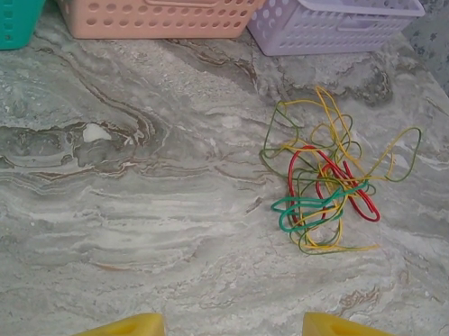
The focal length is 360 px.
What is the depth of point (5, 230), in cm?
22.8
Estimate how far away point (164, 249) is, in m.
0.267
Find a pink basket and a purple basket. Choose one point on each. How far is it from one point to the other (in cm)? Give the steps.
Pink basket: at (98, 10), depth ≈ 29.3 cm
Purple basket: at (306, 18), depth ≈ 37.9 cm
Offset across the image ≈ 19.7 cm
Depth offset = 37.9 - 29.3 = 8.6 cm
Straight-line distance = sqrt(offset across the image^2 + depth offset^2) = sqrt(19.7^2 + 8.6^2) = 21.5 cm
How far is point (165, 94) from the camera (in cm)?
33.5
